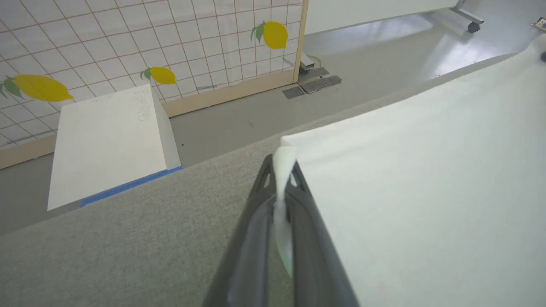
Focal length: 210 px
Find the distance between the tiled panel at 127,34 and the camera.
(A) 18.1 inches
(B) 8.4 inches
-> A
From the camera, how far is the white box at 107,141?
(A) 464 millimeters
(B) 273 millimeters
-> A
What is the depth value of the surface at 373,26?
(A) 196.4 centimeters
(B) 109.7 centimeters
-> B
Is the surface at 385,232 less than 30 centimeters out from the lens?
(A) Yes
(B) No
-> A
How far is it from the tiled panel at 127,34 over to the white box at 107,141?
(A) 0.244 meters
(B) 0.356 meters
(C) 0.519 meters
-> A
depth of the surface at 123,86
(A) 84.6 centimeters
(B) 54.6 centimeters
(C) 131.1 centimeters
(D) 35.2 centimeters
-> B
